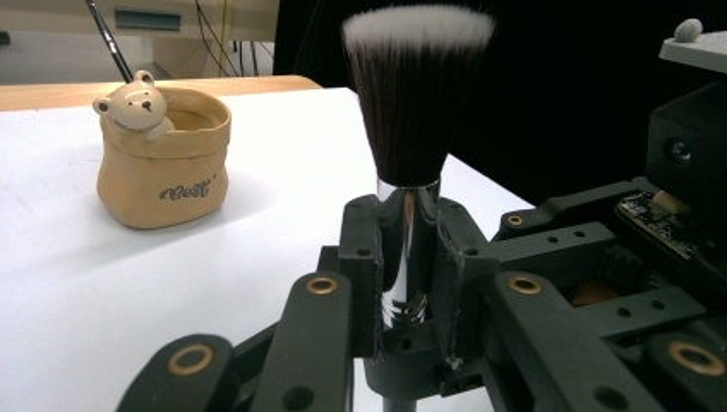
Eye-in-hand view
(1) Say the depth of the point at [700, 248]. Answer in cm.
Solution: About 11.1 cm from the camera.
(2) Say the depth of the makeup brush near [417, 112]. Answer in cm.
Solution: About 6.9 cm from the camera.
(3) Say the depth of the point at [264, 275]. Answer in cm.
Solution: About 25.9 cm from the camera.
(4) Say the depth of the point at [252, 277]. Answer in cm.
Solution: About 25.5 cm from the camera.
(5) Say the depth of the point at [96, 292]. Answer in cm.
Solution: About 21.2 cm from the camera.
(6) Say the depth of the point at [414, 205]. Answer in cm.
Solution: About 8.0 cm from the camera.
